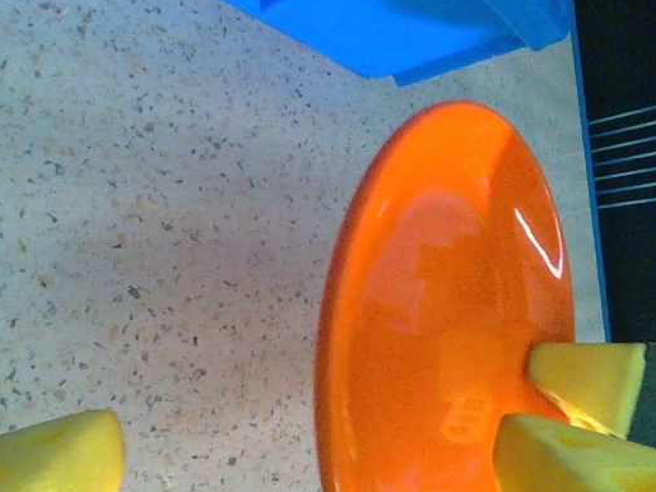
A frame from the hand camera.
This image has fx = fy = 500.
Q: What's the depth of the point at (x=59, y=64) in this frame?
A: Around 15.0 centimetres
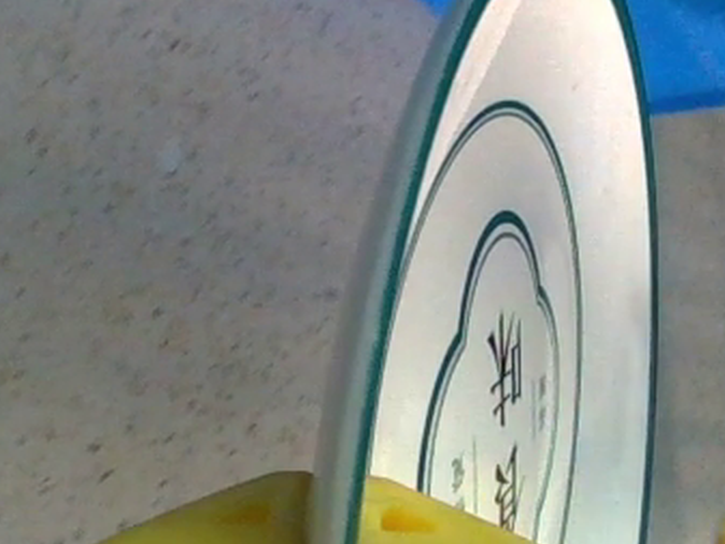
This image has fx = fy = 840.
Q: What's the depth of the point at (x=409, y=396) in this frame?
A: Around 11.5 centimetres
